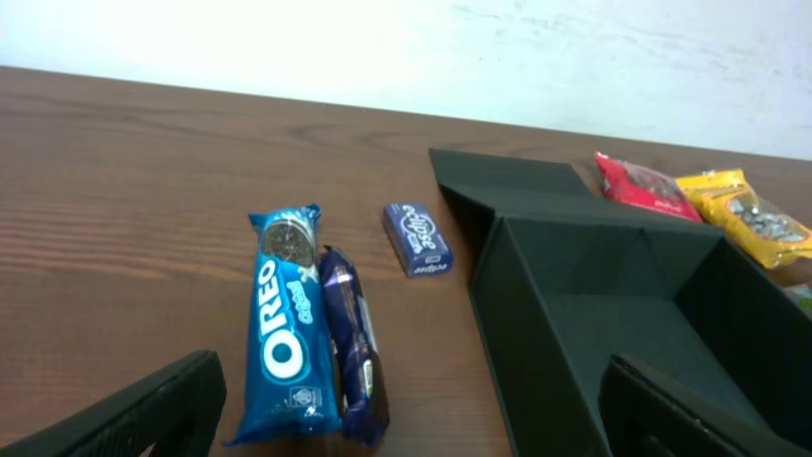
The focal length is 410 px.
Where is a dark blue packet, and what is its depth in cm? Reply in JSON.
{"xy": [364, 413], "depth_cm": 21.9}
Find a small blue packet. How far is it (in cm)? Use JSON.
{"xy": [292, 408], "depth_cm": 20.9}
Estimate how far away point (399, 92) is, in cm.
60.9
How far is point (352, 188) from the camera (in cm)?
43.2
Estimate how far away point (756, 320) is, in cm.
30.0
